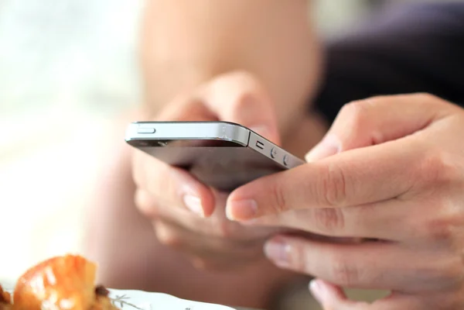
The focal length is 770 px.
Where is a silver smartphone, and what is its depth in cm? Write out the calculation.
Location: (212, 149)
Edges: (127, 134), (301, 163)
Apparent span = √((301 - 127)² + (163 - 134)²) = 176 px
Physical span ≈ 8.0 cm
Depth = focal length × physical span / apparent span = 770 × 8.0 / 176 = 35.0 cm
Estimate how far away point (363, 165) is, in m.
0.37
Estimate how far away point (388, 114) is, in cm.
39.5
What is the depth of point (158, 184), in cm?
42.8
